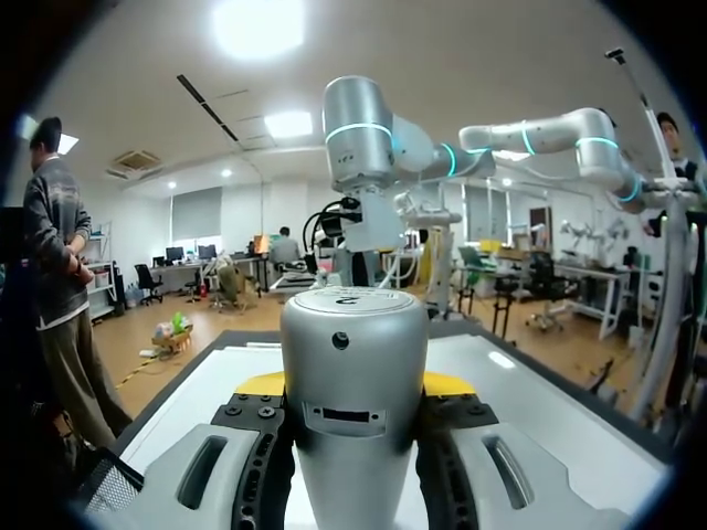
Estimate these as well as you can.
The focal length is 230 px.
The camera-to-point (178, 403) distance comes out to 0.22 meters.
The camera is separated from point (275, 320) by 2.93 meters.
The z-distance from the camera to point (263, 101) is 1.91 meters.
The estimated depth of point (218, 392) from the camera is 0.28 meters.
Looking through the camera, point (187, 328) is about 1.96 meters away.
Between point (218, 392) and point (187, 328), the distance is 2.38 meters.
